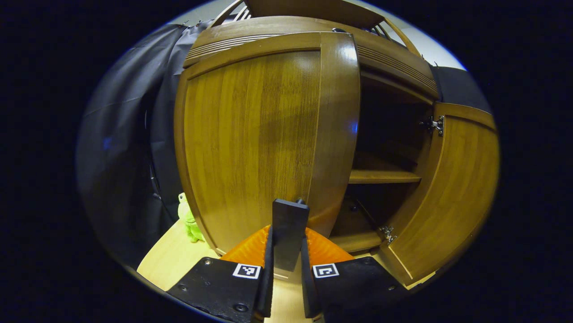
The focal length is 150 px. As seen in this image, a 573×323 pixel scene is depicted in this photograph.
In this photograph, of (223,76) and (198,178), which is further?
(198,178)

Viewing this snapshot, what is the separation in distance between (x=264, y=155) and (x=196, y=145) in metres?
0.102

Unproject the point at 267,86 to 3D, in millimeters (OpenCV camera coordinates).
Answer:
(-15, -72, 103)

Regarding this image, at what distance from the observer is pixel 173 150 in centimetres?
49.1

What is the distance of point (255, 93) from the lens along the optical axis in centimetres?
10.9

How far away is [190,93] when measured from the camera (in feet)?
0.420

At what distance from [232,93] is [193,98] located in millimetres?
65

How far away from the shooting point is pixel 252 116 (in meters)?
0.117

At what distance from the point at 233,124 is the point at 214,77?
6.9 cm

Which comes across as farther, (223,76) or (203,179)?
(203,179)

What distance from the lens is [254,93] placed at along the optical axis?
0.109 meters

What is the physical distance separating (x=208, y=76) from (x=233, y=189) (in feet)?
0.500

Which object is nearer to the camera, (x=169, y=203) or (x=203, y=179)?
(x=203, y=179)

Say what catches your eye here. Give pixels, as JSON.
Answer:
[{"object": "shelf", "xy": [382, 176]}]

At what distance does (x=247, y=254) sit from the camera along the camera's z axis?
7.6 centimetres

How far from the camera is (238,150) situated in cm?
13.3

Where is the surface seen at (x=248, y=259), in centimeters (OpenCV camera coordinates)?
(-2.4, 7.0, 7.1)

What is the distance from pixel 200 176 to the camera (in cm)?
17.2
